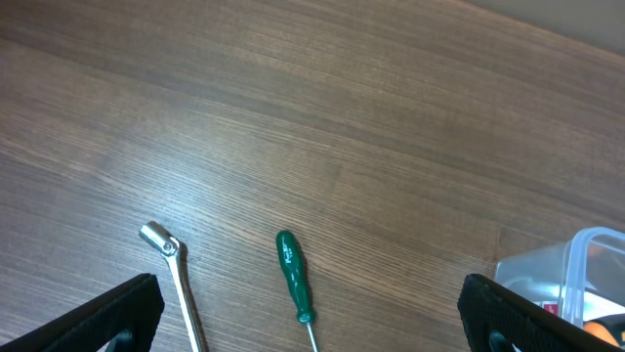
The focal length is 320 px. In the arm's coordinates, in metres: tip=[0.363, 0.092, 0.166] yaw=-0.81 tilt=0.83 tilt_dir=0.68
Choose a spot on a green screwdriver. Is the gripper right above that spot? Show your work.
Green screwdriver: pixel (289, 253)
Spot straight below the gripper: (292, 295)
Gap right in the image ≈ -0.004 m
Gap up in the image ≈ 0.032 m
Image right, in the arm's axes = (cos(yaw), sin(yaw)) = (cos(-0.81), sin(-0.81)) = (0.689, -0.724)
Image up, in the arm's axes = (-sin(yaw), cos(yaw)) = (0.724, 0.689)
Move = gap right × image right + gap up × image up = -0.004 × (0.689, -0.724) + 0.032 × (0.724, 0.689) = (0.020, 0.025) m
New position = tip + move = (0.363, 0.092) + (0.020, 0.025) = (0.383, 0.117) m
Distance to move = √(0.020² + 0.025²) = 0.032 m
Lined up (within 0.02 m)? 0.032 ≥ 0.02, so no
